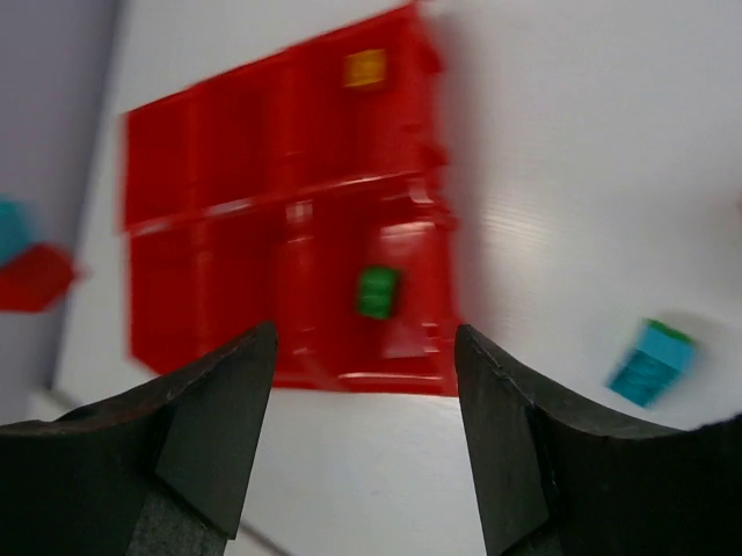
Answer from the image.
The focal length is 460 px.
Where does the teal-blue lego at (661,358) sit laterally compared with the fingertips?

18.1 centimeters right

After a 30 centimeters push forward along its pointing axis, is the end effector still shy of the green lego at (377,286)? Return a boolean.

false

